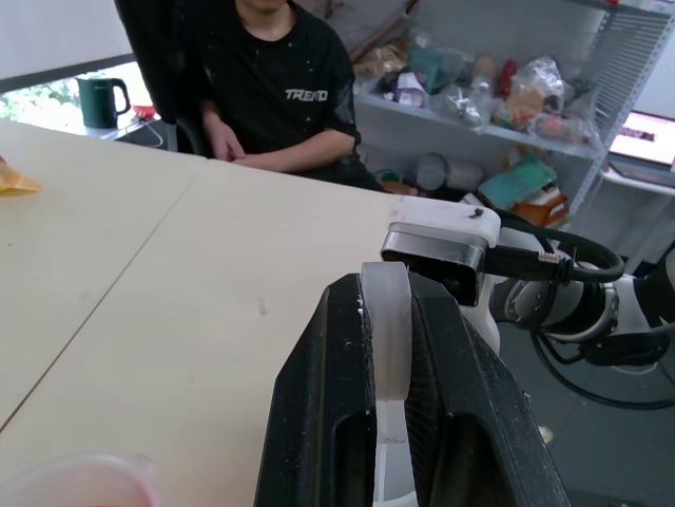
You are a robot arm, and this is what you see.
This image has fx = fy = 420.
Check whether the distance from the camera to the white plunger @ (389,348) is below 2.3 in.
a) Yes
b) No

b) No

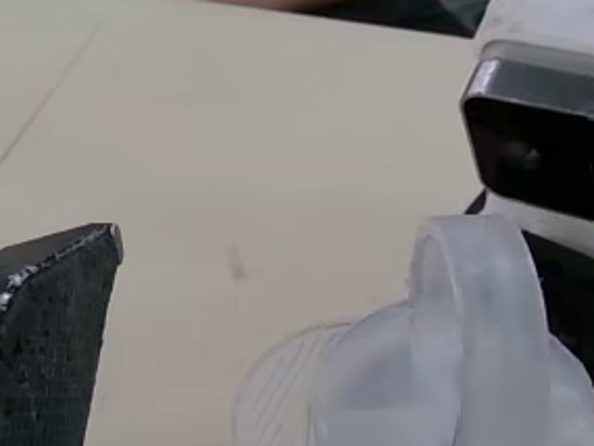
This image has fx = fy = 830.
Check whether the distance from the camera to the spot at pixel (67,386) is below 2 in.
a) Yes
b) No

b) No

